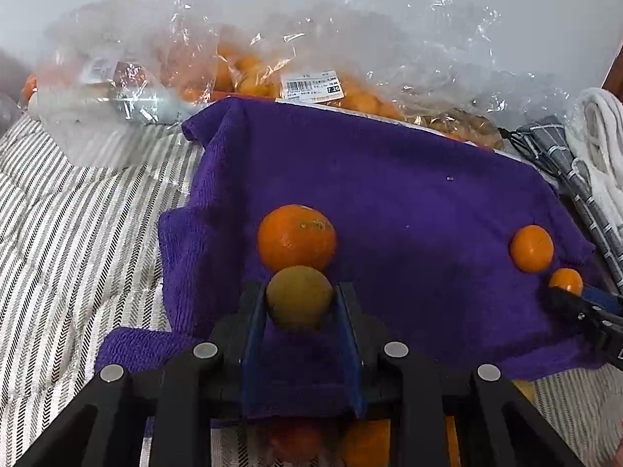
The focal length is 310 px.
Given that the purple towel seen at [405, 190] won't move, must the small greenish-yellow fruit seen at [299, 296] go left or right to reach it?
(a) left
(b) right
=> b
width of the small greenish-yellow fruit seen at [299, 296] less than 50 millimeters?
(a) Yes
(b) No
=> a
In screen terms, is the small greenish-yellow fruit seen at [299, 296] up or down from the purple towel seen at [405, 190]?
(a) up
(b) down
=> b
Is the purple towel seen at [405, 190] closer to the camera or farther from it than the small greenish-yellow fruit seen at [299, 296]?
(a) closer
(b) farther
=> b
